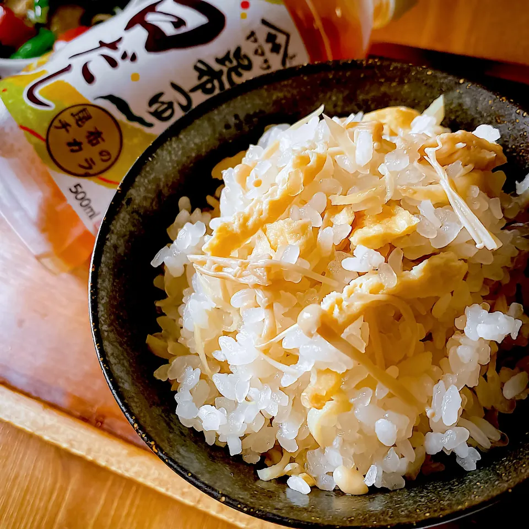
[request] Can u tell how long the 500ml text is
I need it in inches.
[reply] 0.5 inches
[request] How much distance separates the camera from the 500ml text? I need it in inches.
[reply] 9.5 inches
[request] Which lies at a shorter distance from the camera: the round brown logo or the green pepper @ (36,45)?
[reply] the round brown logo
[request] Planning a pinch grasp on the round brown logo: how wide is it? I need it in inches.
[reply] 0.9 inches
